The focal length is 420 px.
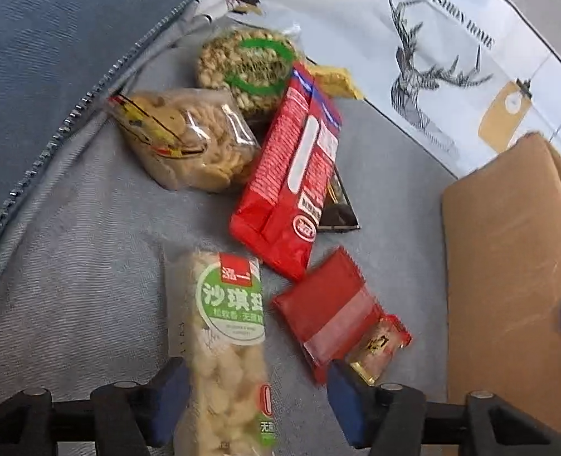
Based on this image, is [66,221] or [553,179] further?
[553,179]

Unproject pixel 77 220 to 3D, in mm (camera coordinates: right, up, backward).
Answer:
(-100, 5, -188)

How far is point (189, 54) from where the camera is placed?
313 mm

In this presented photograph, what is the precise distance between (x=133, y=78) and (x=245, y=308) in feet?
0.605

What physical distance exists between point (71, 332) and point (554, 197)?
34.2 centimetres

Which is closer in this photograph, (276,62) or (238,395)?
(238,395)

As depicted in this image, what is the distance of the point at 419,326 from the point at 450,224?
0.439 feet

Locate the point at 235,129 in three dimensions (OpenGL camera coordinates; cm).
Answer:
(-2.5, 5.8, -23.6)

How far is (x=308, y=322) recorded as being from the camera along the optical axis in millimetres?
229

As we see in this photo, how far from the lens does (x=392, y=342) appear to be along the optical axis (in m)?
0.255

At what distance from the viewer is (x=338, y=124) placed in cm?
30.4

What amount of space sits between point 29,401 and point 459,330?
1.029ft

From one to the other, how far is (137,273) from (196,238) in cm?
4.4

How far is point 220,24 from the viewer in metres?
0.366

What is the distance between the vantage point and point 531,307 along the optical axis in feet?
0.837

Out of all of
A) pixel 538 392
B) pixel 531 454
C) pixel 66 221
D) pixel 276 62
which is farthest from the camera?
pixel 276 62

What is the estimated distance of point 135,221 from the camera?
0.211m

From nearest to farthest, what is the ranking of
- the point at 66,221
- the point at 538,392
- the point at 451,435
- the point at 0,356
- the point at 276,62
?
the point at 451,435 < the point at 0,356 < the point at 66,221 < the point at 538,392 < the point at 276,62

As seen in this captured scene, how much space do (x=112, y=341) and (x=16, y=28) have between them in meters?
0.136

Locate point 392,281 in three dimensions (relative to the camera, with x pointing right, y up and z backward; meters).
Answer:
(0.085, -0.039, -0.305)

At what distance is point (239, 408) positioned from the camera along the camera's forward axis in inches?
6.30

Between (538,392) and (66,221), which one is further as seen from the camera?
(538,392)

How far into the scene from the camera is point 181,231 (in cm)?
22.5
